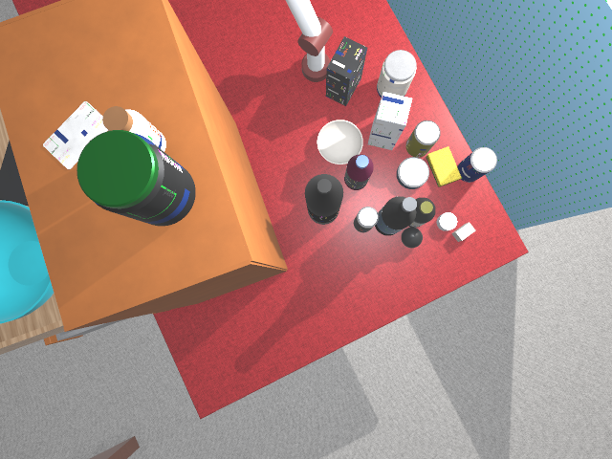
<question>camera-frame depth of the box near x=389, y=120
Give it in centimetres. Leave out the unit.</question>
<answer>103.8</answer>
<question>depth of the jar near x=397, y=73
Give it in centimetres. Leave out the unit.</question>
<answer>111.5</answer>
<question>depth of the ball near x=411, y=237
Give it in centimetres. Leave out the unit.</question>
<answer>115.5</answer>
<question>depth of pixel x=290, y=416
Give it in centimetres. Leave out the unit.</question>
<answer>191.8</answer>
